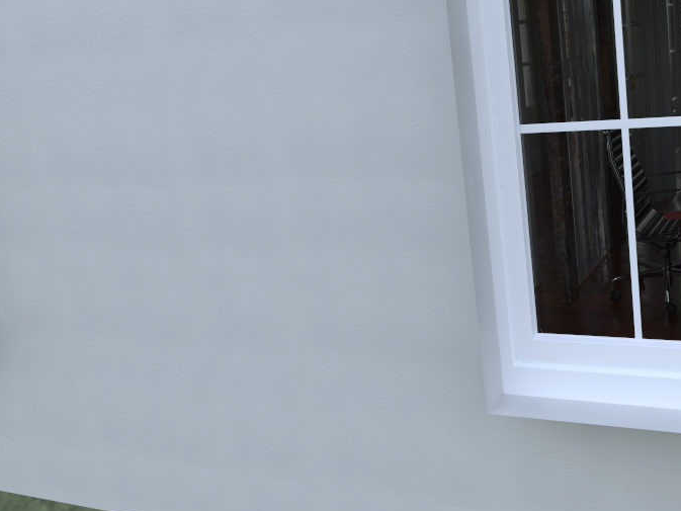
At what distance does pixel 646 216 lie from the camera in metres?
5.13

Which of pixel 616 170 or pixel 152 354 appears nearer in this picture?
pixel 152 354

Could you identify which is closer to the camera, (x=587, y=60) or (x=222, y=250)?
(x=222, y=250)

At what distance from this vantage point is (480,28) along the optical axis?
2202 mm

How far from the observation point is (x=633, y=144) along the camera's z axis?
22.4 feet

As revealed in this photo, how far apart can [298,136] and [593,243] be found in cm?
357

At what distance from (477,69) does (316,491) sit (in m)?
1.57

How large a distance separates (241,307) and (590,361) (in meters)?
1.21

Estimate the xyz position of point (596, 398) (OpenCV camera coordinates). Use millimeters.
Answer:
(666, 371, 2319)

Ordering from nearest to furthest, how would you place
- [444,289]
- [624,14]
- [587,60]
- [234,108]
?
1. [444,289]
2. [234,108]
3. [587,60]
4. [624,14]

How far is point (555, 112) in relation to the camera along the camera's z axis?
194 inches

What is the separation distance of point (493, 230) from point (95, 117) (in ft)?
4.99

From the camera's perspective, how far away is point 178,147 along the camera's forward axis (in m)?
2.97

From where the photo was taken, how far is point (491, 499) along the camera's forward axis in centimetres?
273

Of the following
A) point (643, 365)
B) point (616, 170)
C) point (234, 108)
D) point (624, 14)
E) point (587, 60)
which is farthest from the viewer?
point (624, 14)

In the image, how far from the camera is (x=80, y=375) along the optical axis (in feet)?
11.5

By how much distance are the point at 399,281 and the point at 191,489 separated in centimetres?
125

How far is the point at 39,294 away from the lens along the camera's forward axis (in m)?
3.50

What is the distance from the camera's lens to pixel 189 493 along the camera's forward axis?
3376 millimetres

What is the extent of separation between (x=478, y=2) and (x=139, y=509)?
7.73ft

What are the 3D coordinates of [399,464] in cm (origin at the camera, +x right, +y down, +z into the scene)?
(19, 66, 287)

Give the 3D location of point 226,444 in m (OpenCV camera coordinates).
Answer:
(-0.39, 0.66, 3.22)

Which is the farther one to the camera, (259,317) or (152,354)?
(152,354)
